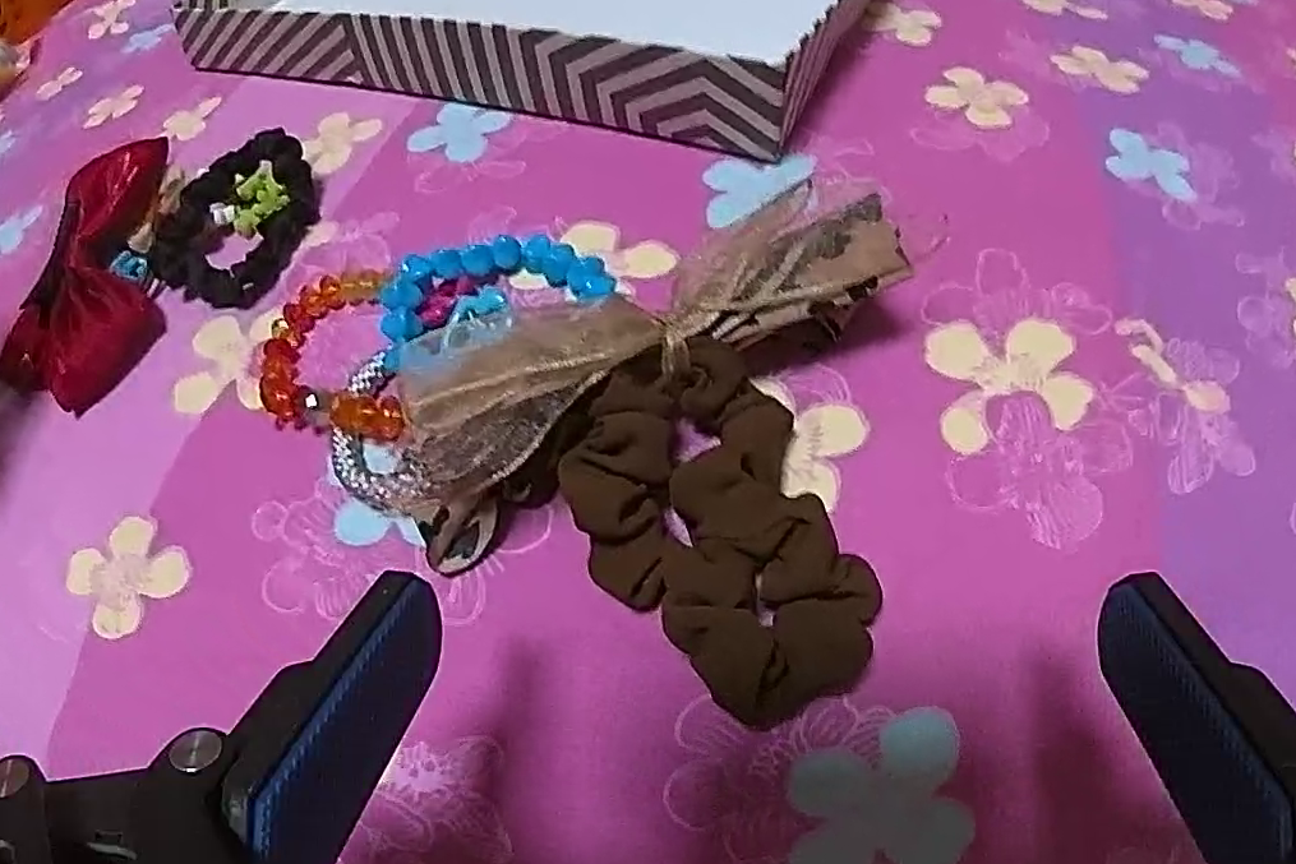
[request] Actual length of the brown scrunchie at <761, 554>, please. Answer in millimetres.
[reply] 78 mm
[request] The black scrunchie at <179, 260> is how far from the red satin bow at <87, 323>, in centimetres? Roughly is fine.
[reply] 4 cm
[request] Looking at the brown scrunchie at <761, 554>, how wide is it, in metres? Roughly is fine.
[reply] 0.04 m
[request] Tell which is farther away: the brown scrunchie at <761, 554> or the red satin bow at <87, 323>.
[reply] The red satin bow
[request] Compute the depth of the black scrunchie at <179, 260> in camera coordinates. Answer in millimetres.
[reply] 207 mm
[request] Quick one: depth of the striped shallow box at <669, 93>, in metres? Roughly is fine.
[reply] 0.24 m
